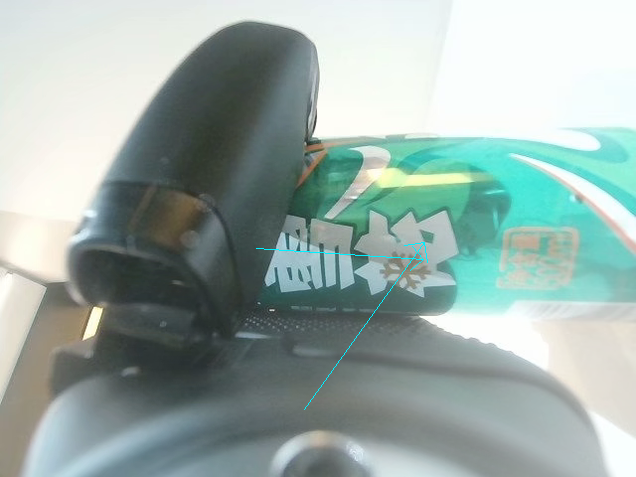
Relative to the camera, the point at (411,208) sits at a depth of 7cm.
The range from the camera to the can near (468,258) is 7cm.
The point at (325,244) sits 8cm from the camera.
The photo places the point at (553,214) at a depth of 7cm.
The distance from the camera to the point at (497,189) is 7cm.
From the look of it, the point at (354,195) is 7cm from the camera.
